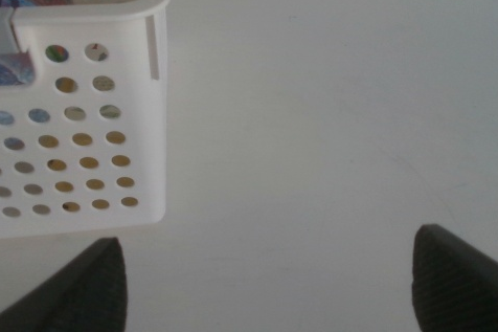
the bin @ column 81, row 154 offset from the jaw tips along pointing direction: 12 centimetres
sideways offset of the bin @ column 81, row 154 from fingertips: 9 centimetres to the left
